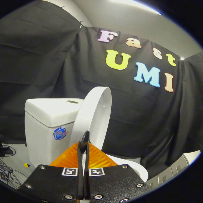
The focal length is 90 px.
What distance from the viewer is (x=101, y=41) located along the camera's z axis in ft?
3.50

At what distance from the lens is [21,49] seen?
0.41 metres

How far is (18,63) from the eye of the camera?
0.45 metres

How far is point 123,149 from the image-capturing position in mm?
968

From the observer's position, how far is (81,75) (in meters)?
0.94

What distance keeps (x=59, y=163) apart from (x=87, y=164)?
32mm

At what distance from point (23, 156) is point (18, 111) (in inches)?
17.01

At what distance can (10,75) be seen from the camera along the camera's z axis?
40.7 centimetres

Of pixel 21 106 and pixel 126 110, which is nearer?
pixel 21 106

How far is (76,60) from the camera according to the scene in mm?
937

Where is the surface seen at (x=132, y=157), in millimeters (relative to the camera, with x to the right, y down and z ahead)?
(455, 843, 974)

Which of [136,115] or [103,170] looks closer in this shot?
[103,170]

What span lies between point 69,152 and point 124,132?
0.96 meters

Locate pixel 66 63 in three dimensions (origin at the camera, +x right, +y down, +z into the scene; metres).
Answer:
(-0.370, -0.492, 0.894)

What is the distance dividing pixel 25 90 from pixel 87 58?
789 millimetres

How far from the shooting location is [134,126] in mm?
956

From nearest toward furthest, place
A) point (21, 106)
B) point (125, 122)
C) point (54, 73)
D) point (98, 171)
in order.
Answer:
1. point (98, 171)
2. point (21, 106)
3. point (54, 73)
4. point (125, 122)

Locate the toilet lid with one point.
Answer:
(93,113)

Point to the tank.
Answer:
(49, 124)
